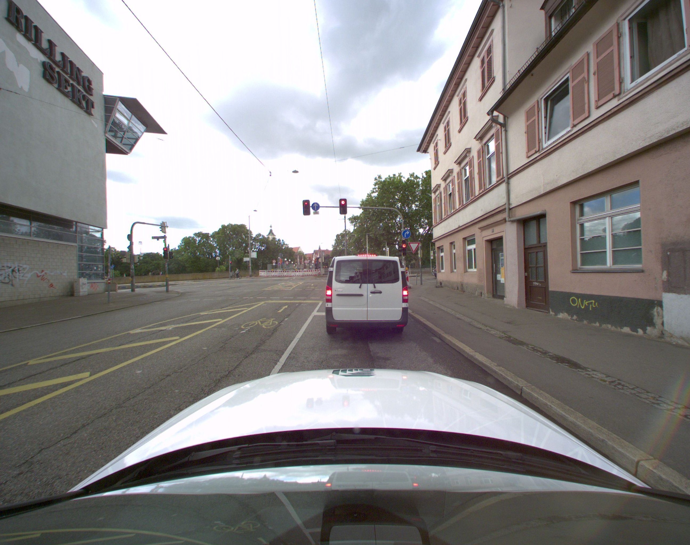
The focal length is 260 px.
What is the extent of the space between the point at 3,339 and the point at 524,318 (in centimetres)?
1366

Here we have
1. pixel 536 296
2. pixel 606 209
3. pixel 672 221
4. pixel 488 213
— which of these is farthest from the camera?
pixel 488 213

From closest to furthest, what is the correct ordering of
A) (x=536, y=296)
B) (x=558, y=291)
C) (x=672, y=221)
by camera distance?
(x=672, y=221) < (x=558, y=291) < (x=536, y=296)

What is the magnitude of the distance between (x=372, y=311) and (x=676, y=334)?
18.0ft

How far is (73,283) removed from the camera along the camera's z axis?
16.5m

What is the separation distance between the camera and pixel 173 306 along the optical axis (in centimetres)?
1124

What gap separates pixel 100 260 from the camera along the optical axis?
2063cm

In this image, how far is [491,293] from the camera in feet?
37.0

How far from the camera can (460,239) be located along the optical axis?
14.4 meters

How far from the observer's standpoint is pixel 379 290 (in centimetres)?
558

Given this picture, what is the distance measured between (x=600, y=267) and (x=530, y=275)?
8.47ft

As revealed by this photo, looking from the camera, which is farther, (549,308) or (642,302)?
(549,308)

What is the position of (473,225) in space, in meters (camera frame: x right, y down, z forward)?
(5.99, -2.16, 12.50)

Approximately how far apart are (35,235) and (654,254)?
2485cm

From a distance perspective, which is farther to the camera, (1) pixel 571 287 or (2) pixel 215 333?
(1) pixel 571 287

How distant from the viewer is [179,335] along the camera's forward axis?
6.21m

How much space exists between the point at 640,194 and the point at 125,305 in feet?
61.7

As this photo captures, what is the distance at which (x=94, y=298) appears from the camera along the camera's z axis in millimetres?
15153

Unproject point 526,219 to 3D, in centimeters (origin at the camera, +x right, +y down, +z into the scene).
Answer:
(603, -172, 883)

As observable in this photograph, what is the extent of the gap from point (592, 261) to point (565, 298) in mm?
1137

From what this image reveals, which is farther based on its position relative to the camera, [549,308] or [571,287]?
[549,308]

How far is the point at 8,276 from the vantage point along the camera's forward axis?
12.8 metres

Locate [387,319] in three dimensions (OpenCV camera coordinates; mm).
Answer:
(822, 1034, 5556)
